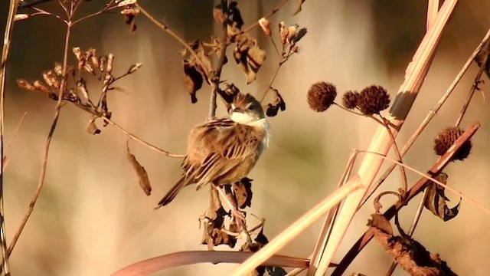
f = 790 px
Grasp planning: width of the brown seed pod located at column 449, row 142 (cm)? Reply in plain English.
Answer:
Width-wise, the brown seed pod located at column 449, row 142 comes in at 2.0cm.
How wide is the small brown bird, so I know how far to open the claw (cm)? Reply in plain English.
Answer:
The real width of the small brown bird is roughly 4.4cm.
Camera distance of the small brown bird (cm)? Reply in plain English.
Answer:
The distance between the lens and the small brown bird is 51.7cm.
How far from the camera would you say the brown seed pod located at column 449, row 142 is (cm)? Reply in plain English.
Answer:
From where the picture was taken, the brown seed pod located at column 449, row 142 is about 44.4cm away.
